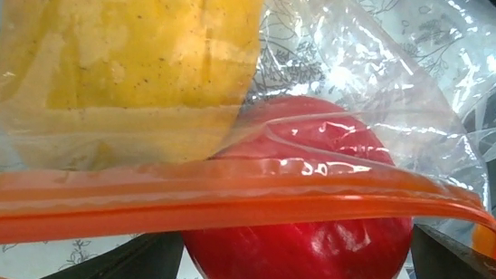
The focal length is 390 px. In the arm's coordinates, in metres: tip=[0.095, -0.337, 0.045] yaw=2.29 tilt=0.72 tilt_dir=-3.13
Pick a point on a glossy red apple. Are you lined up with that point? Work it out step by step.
Glossy red apple: pixel (302, 274)
Where the gripper would land if lowered vertically: (294, 232)
Error right in the image ~ -0.014 m, ignoring height (the point only appears right of the landing spot because of the viewpoint)
Error up in the image ~ 0.002 m
Image right, in the arm's axes = (cos(yaw), sin(yaw)) = (cos(2.29), sin(2.29)) = (-0.659, 0.752)
Image up, in the arm's axes = (-sin(yaw), cos(yaw)) = (-0.752, -0.659)
Move = error right * image right + error up * image up = -0.014 * (-0.659, 0.752) + 0.002 * (-0.752, -0.659) = (0.008, -0.012) m
New position = tip + move = (0.095, -0.337) + (0.008, -0.012) = (0.103, -0.349) m
Length of the move = sqrt(0.008**2 + (-0.012)**2) = 0.014 m
Lined up (within 0.02 m)? 0.014 < 0.02, so yes
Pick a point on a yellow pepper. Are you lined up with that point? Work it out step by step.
Yellow pepper: pixel (129, 47)
Where the gripper would land if lowered vertically: (294, 232)
Error right in the image ~ -0.048 m
Error up in the image ~ 0.067 m
Image right, in the arm's axes = (cos(yaw), sin(yaw)) = (cos(2.29), sin(2.29)) = (-0.659, 0.752)
Image up, in the arm's axes = (-sin(yaw), cos(yaw)) = (-0.752, -0.659)
Move = error right * image right + error up * image up = -0.048 * (-0.659, 0.752) + 0.067 * (-0.752, -0.659) = (-0.019, -0.080) m
New position = tip + move = (0.095, -0.337) + (-0.019, -0.080) = (0.076, -0.417) m
Length of the move = sqrt((-0.019)**2 + (-0.080)**2) = 0.082 m
Lined up (within 0.02 m)? 0.082 >= 0.02, so no
